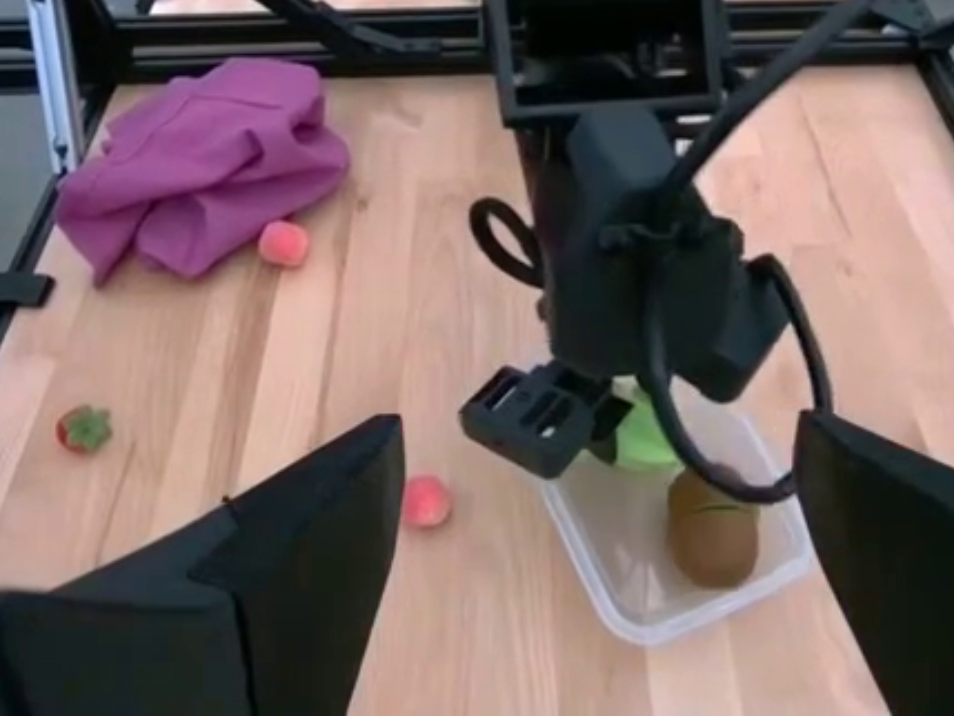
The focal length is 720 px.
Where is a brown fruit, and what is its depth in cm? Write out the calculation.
Pixel: (710, 519)
Edges: (668, 530), (757, 530)
Size in pixels = 757 - 668 = 89 px
Real size ≈ 4.5 cm
Depth = focal length · real size / size in pixels = 720 · 4.5 / 89 = 36.4 cm
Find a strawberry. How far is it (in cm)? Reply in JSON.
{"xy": [83, 428], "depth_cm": 43.7}
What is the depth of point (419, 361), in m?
0.479
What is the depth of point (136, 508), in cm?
42.5
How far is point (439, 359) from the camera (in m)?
0.480
